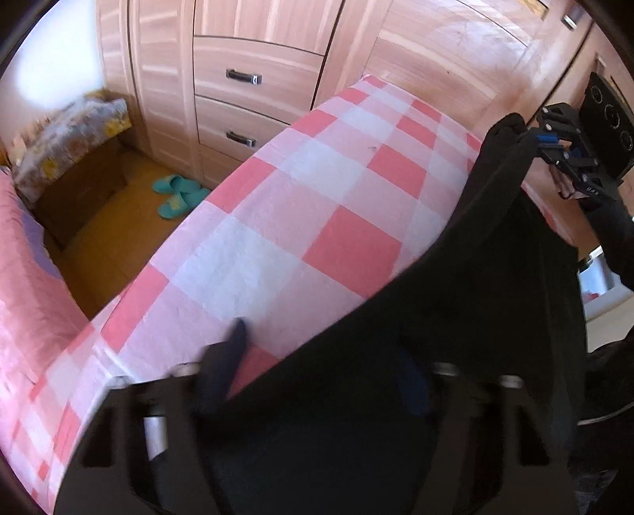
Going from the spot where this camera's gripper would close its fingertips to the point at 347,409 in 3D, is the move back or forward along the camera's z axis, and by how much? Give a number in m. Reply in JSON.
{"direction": "back", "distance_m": 0.032}

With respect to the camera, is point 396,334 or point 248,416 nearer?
point 248,416

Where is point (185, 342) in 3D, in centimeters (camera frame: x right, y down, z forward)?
(-6.8, 4.3, 11.0)

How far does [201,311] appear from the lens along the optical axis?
11.9 cm

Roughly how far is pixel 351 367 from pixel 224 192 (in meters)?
0.135

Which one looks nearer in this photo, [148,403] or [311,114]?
[148,403]

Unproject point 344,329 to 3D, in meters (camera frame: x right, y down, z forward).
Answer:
(0.014, 0.034, 0.116)

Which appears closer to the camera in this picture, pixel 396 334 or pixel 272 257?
pixel 396 334

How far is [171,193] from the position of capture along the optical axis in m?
0.951

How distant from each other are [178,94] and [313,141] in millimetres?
748

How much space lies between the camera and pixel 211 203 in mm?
149

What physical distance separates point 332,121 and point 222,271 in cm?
19.0

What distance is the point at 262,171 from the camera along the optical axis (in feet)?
0.561

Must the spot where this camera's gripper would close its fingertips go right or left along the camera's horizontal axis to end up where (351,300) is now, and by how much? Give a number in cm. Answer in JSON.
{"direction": "right", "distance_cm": 2.2}

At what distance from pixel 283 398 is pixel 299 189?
0.443ft

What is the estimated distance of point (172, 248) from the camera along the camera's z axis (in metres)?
0.129

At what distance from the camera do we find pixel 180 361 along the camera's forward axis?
105 millimetres

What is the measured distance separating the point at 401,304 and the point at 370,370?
0.038 m

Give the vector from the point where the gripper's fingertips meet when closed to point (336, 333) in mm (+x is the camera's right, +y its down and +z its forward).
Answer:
(11, 1, -15)

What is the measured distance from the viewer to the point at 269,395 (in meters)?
0.097

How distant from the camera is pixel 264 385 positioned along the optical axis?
10.0 cm

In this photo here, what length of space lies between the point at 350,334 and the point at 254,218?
0.301 feet

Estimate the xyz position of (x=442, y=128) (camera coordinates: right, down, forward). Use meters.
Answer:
(0.194, -0.201, 0.298)

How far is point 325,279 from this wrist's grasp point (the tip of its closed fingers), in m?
0.028

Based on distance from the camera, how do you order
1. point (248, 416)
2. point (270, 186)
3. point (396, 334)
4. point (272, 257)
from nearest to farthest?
1. point (248, 416)
2. point (396, 334)
3. point (272, 257)
4. point (270, 186)

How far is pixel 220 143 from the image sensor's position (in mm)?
710

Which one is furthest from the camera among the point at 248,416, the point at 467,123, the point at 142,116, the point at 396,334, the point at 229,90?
the point at 142,116
